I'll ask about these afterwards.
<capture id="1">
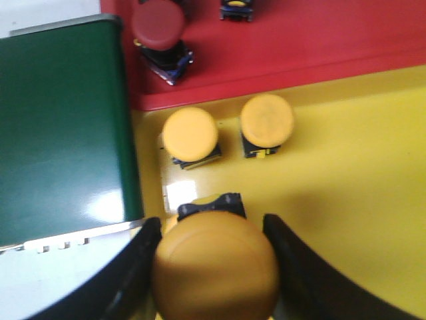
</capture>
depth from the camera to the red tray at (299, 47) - 0.310 m.
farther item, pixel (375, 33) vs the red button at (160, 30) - Pixel (375, 33).
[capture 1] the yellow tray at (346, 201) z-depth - 0.290 m.
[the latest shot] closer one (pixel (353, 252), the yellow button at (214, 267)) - The yellow button at (214, 267).
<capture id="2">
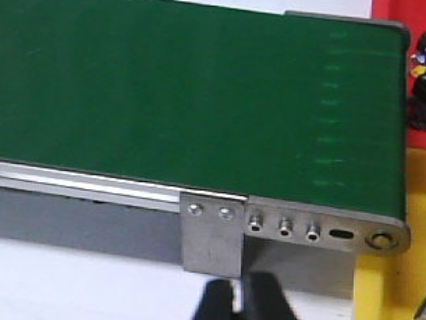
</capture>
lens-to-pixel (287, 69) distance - 0.397 m.
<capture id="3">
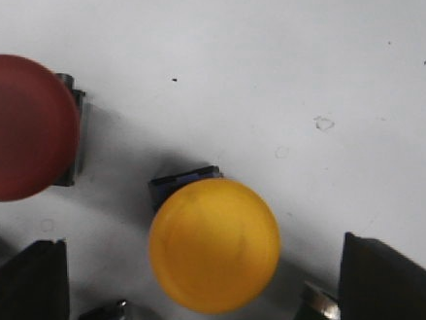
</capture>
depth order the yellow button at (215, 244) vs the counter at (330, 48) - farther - The counter.
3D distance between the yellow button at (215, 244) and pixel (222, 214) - 0.009 m.
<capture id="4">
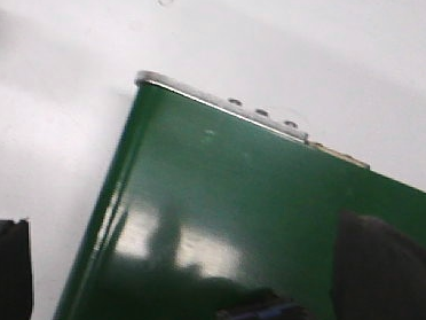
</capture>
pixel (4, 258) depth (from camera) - 0.104 m.
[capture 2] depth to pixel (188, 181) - 0.342 m.
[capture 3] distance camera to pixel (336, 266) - 0.218 m.
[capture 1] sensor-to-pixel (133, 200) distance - 0.229 m.
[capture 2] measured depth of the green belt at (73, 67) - 0.397 m.
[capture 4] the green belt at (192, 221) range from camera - 0.246 m.
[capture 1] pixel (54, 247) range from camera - 0.233 m.
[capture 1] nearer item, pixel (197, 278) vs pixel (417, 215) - Pixel (197, 278).
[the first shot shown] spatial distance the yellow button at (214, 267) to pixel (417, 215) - 0.269 m.
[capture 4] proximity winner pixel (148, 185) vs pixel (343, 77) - Pixel (148, 185).
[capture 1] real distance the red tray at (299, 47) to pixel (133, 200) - 0.208 m.
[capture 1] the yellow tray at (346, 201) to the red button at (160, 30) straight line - 0.209 m.
